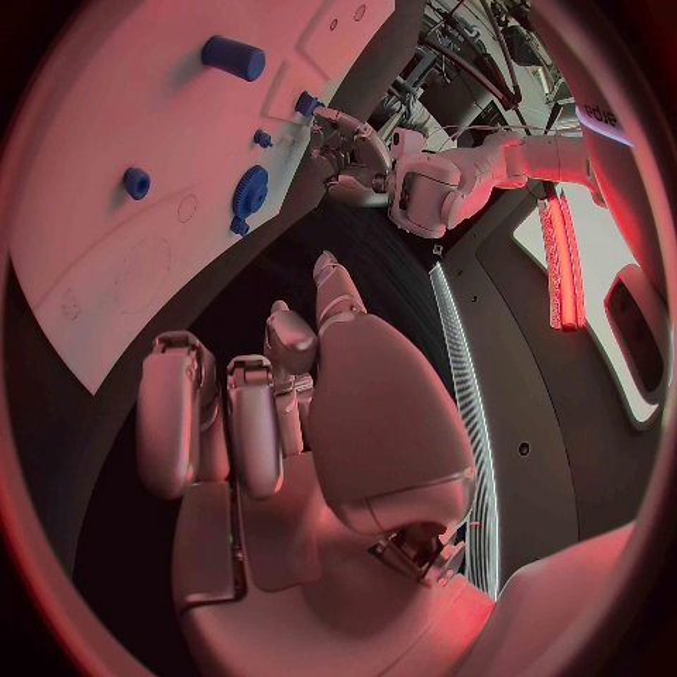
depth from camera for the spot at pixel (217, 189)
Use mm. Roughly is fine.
The depth at the spot at pixel (217, 189) is 153 millimeters.
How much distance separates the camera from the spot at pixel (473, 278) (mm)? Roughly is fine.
The image puts the spot at pixel (473, 278) at a depth of 2218 millimeters.
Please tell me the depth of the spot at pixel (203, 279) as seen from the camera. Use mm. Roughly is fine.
The camera is separated from the spot at pixel (203, 279) by 241 millimeters.
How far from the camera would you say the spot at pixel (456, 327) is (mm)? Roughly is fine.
From where the picture was taken, the spot at pixel (456, 327) is about 2172 millimeters away.
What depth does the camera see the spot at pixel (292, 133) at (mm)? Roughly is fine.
Looking through the camera, the spot at pixel (292, 133) is about 207 millimeters away.
